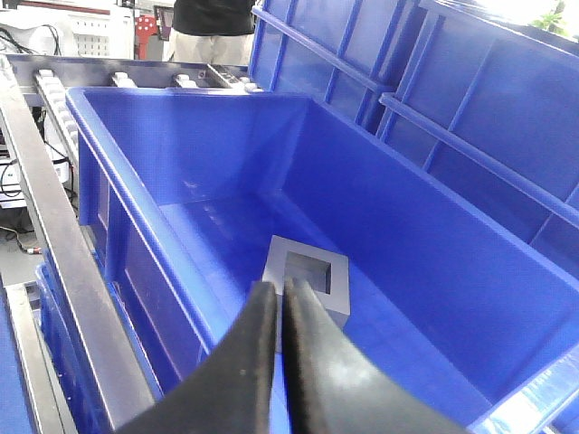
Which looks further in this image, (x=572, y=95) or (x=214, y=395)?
(x=572, y=95)

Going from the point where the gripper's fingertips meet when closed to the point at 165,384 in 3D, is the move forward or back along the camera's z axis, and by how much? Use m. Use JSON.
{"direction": "forward", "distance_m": 0.266}

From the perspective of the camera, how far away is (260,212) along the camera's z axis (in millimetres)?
675

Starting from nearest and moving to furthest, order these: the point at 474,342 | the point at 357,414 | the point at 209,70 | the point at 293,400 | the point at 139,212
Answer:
the point at 357,414
the point at 293,400
the point at 139,212
the point at 474,342
the point at 209,70

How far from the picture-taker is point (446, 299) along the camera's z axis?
521 mm

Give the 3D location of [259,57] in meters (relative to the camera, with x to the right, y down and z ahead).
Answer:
(-0.050, -0.355, 1.121)

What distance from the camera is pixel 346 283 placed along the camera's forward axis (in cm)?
47.0

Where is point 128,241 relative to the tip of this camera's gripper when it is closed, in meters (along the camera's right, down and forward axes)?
(-0.143, 0.011, 0.301)

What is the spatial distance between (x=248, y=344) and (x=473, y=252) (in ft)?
1.51

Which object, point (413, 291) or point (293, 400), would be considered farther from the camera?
point (413, 291)

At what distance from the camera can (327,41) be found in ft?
2.95

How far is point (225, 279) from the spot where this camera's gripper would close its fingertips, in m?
0.43

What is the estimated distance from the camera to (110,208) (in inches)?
16.61

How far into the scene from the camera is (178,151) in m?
0.58

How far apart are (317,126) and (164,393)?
0.42 m

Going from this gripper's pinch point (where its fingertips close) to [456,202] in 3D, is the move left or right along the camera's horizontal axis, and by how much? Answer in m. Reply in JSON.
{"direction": "right", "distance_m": 0.198}

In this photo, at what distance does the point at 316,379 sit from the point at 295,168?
2.093ft

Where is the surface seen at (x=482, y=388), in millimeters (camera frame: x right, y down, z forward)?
(226, 211, 497)

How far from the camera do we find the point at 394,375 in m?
0.49

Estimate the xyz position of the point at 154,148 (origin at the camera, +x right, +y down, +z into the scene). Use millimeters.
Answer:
(-157, -62, 559)

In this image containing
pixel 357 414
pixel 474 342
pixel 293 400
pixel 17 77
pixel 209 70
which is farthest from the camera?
pixel 209 70

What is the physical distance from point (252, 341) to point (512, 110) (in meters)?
0.63

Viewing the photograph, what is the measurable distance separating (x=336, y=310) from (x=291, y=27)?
0.74 m

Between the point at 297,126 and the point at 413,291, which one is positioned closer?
the point at 413,291

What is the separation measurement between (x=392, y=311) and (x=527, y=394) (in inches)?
11.32

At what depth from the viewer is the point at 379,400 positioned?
0.219 feet

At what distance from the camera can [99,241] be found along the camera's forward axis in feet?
1.64
